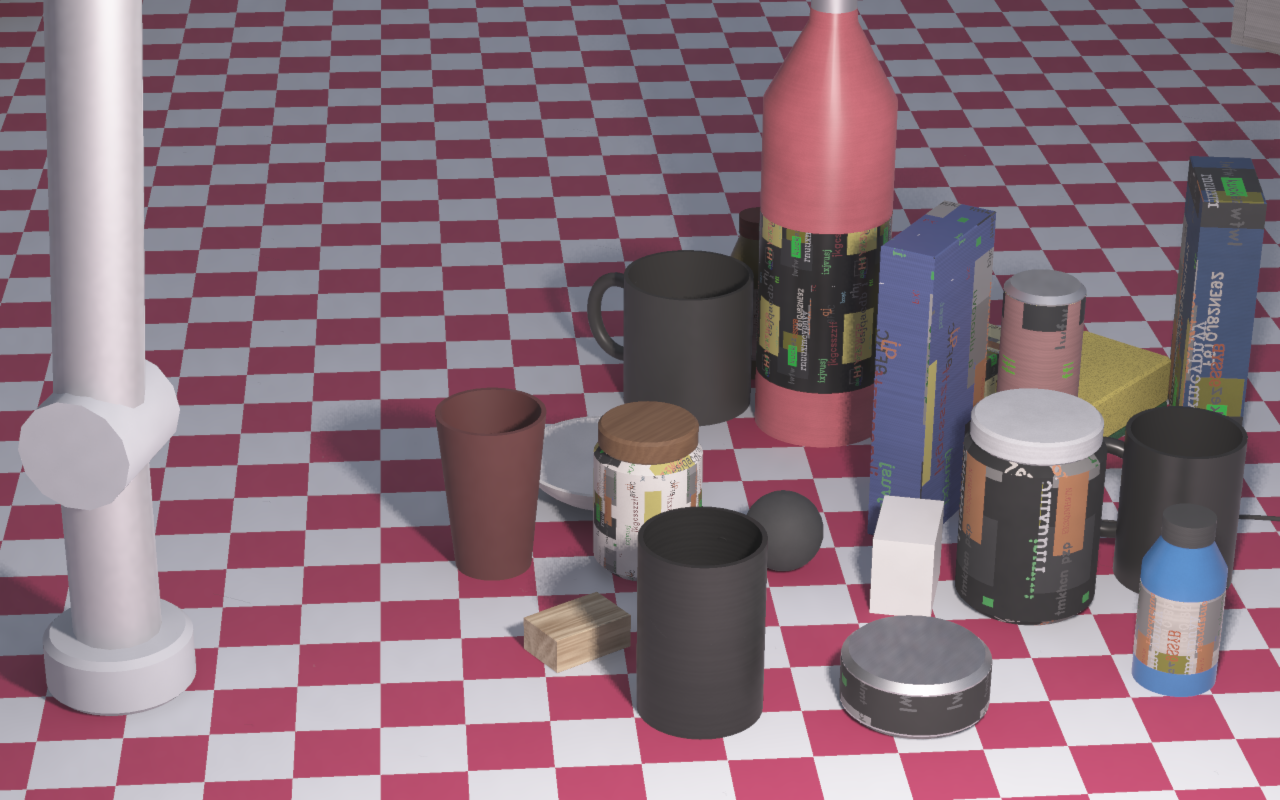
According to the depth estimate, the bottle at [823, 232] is 1.8 m from the camera.
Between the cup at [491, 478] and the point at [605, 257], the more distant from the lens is the point at [605, 257].
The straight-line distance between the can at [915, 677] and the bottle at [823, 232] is 0.4 m.
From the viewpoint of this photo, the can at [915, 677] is 1.5 m away.
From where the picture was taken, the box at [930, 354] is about 1.7 m away.
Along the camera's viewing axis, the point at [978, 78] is 2.5 m out.
